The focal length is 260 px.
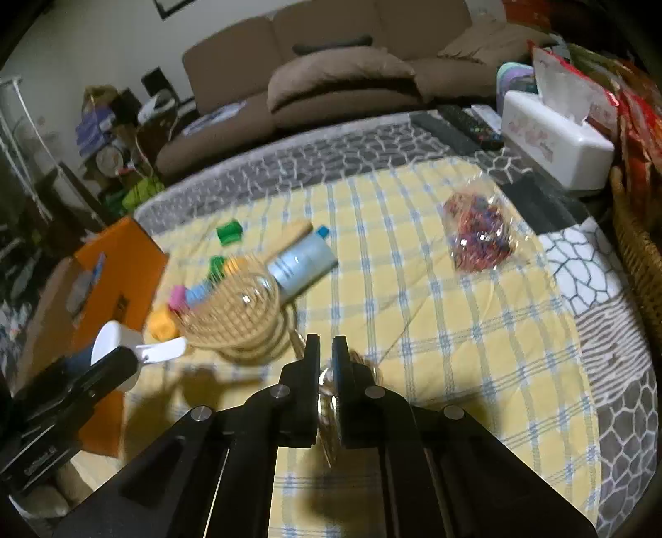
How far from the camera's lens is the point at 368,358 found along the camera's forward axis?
7.04 inches

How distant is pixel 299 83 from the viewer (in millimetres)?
705

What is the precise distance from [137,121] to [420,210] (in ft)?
6.366

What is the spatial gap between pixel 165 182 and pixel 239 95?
65.5cm

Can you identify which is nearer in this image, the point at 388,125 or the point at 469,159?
the point at 469,159

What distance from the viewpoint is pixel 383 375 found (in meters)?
0.168

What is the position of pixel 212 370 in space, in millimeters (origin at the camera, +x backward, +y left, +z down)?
(-203, 108, 93)

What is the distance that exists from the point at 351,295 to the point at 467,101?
101.8cm

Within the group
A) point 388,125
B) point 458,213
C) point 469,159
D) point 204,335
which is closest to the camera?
point 204,335

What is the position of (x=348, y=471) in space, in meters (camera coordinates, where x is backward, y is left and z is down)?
(-0.130, -0.012, 0.133)

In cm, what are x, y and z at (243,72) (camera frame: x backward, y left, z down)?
(-106.6, 48.7, -112.1)

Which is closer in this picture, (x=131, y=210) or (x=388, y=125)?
(x=388, y=125)

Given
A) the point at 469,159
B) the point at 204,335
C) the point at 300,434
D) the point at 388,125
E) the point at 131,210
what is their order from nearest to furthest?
the point at 300,434, the point at 204,335, the point at 469,159, the point at 388,125, the point at 131,210

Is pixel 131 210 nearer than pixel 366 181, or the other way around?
pixel 366 181

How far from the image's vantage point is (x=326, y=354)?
191 mm

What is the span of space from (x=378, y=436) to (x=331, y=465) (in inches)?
4.43

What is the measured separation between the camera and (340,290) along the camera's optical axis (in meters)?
0.223

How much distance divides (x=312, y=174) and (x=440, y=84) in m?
0.791

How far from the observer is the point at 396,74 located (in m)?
0.651

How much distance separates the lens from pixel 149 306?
27.5cm

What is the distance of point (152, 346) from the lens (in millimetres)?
114

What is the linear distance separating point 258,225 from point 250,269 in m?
0.116

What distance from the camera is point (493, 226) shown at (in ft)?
0.605
